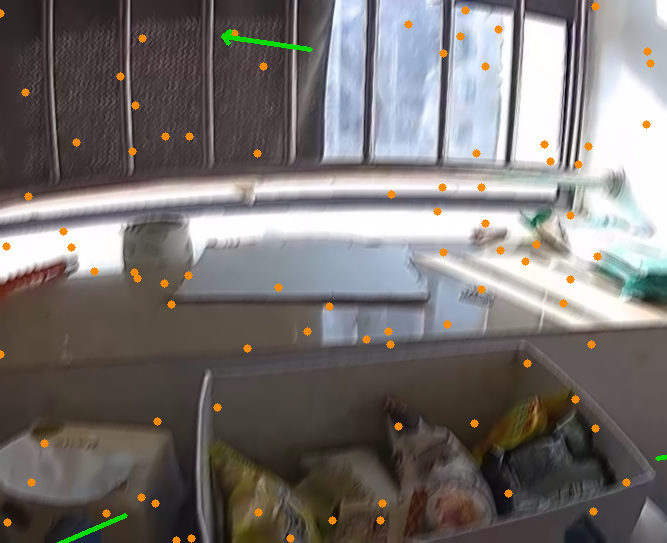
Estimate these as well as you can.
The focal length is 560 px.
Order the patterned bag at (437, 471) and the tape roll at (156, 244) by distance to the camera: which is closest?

the patterned bag

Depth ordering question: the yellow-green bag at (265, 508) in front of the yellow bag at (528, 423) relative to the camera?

yes

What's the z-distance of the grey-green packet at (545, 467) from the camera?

0.355 metres

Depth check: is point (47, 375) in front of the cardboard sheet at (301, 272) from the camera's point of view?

yes

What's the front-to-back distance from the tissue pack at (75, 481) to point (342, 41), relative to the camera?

0.499 metres

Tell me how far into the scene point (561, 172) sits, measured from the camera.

0.957 metres

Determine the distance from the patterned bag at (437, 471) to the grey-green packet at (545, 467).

0.080 metres

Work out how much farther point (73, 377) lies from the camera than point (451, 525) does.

0.128 metres

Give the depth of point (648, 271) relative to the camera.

0.627 metres

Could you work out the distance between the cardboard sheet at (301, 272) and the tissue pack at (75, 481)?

0.372 metres

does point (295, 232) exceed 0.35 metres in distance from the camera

yes

